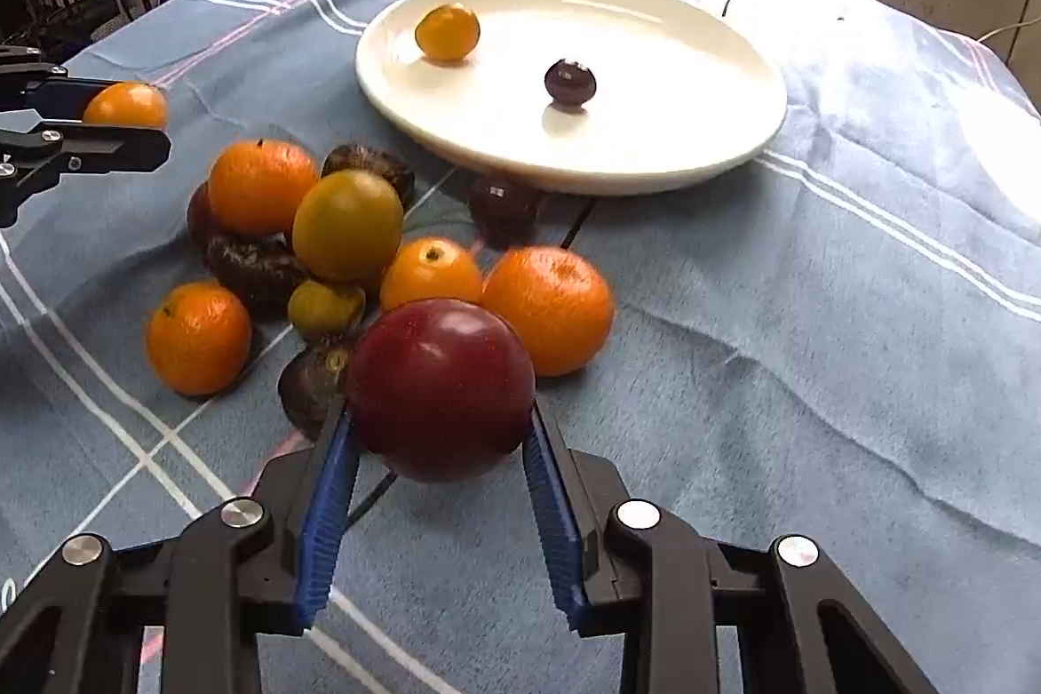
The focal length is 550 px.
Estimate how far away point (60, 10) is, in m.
2.39
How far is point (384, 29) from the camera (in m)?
0.32
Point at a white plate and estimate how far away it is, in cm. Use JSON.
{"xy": [687, 102], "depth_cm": 29.3}
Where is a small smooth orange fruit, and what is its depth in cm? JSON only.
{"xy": [431, 267], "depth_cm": 18.3}
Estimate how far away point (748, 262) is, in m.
0.22
